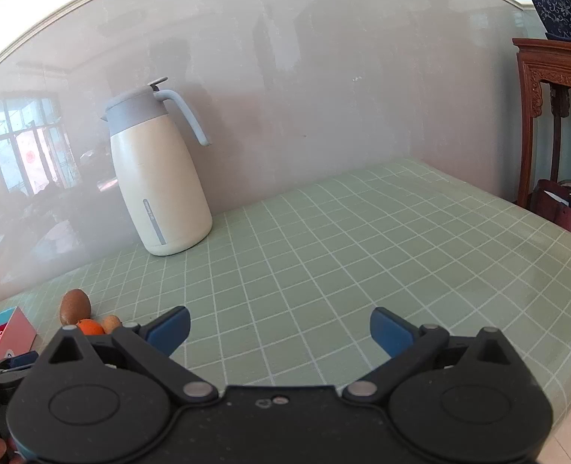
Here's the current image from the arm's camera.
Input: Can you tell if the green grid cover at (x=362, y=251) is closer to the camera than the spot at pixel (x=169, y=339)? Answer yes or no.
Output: no
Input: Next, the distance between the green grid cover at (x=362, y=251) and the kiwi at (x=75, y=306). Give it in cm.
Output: around 36.5 centimetres
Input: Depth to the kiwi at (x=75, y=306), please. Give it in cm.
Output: around 27.2 centimetres
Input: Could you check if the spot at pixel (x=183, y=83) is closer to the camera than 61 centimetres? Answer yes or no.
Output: yes
